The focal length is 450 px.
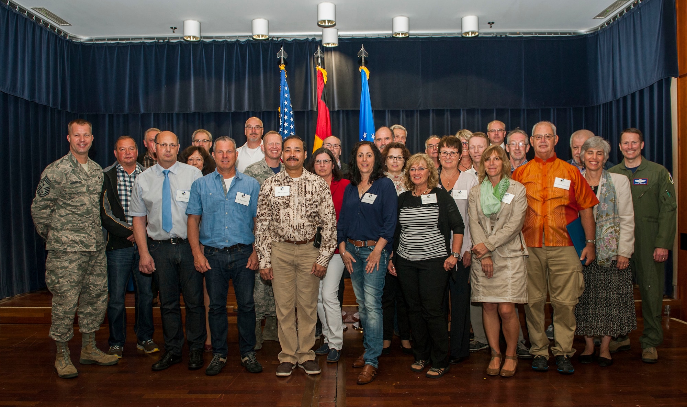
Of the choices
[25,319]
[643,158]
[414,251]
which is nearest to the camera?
[414,251]

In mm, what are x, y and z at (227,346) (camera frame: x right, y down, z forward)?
(-919, 1129, 3555)

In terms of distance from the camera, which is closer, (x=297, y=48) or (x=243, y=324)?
(x=243, y=324)

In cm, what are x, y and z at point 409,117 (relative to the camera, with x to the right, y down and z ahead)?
(97, -126, 660)

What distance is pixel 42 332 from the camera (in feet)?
14.2

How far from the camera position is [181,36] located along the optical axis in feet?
21.2

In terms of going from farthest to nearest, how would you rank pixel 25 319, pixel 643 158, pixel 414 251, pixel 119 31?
pixel 119 31, pixel 25 319, pixel 643 158, pixel 414 251

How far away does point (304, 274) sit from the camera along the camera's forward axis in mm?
3148

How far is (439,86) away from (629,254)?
12.7 feet

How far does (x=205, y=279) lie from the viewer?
348cm

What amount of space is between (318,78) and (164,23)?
2.18m

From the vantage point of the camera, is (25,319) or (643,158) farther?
(25,319)

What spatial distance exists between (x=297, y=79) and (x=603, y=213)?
14.6ft

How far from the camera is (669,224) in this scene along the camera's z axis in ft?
11.5

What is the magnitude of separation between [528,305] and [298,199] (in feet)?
5.93

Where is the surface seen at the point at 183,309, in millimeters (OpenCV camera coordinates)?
(-1641, 1092, 4625)

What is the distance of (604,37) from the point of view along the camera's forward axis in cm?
605

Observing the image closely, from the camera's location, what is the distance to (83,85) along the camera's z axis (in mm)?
6449

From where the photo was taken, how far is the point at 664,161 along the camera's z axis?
4949 mm

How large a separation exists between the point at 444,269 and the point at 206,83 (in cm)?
482

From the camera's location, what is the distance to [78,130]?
332 cm

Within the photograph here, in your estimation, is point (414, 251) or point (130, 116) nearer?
point (414, 251)

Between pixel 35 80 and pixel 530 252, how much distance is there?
5.91 metres
